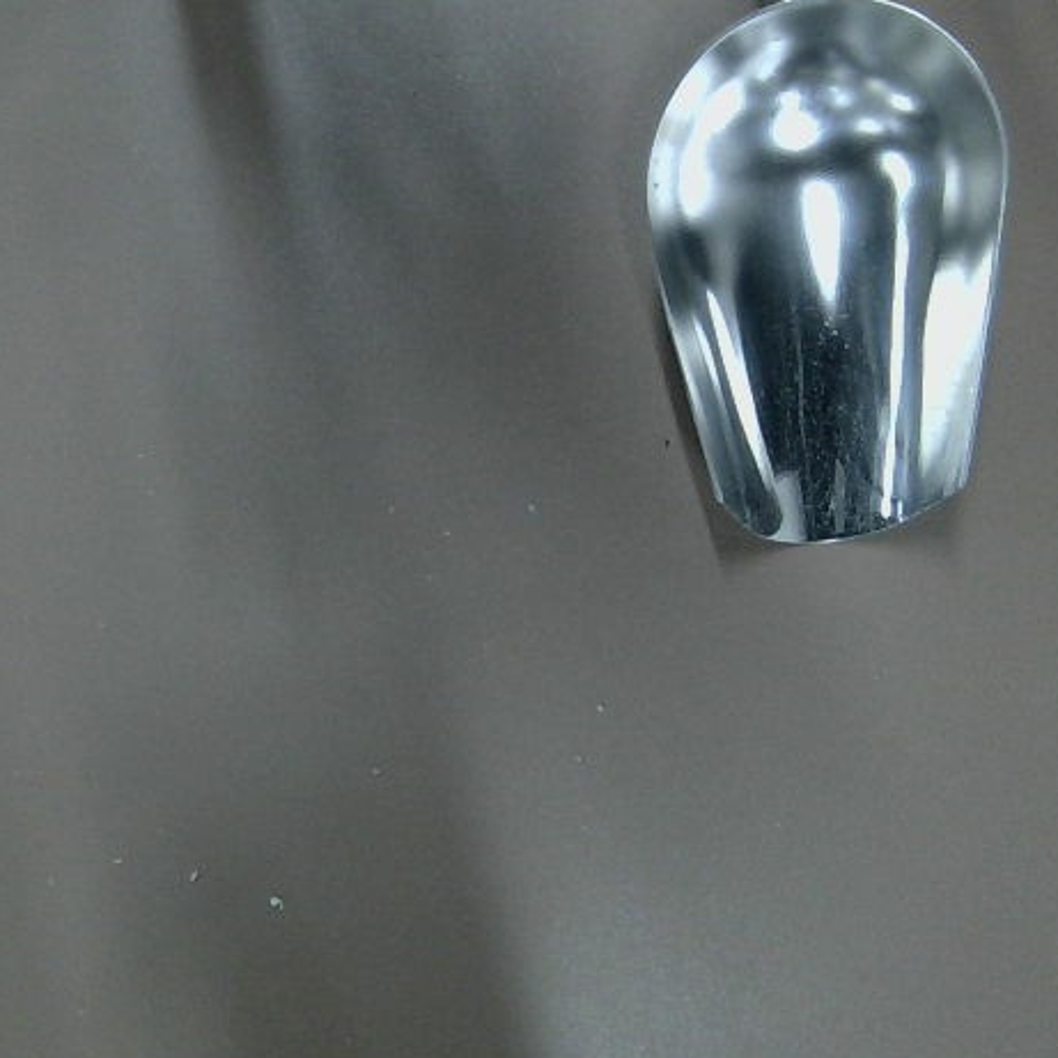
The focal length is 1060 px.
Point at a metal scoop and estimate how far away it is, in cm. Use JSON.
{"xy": [831, 152], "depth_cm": 29.0}
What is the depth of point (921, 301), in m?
0.289
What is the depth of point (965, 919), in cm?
30.2
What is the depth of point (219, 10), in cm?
34.8
